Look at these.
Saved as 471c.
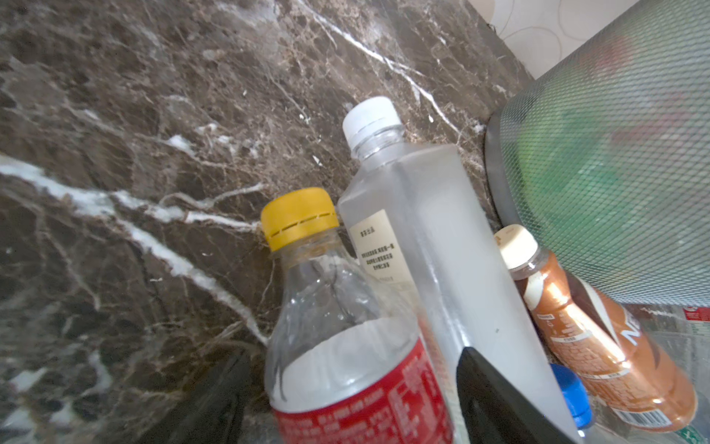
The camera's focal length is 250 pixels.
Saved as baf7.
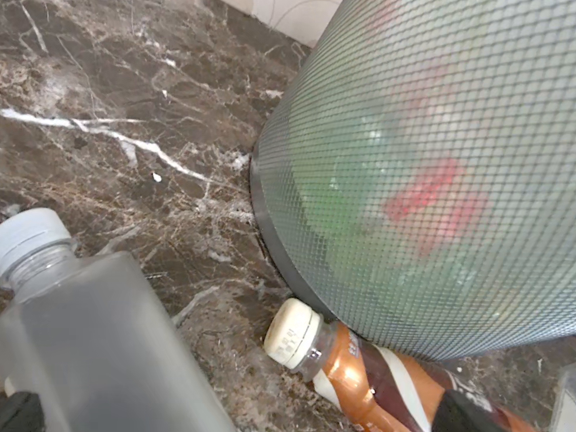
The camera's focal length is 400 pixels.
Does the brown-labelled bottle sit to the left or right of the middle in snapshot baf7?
right
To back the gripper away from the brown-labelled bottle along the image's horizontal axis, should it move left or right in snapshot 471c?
left
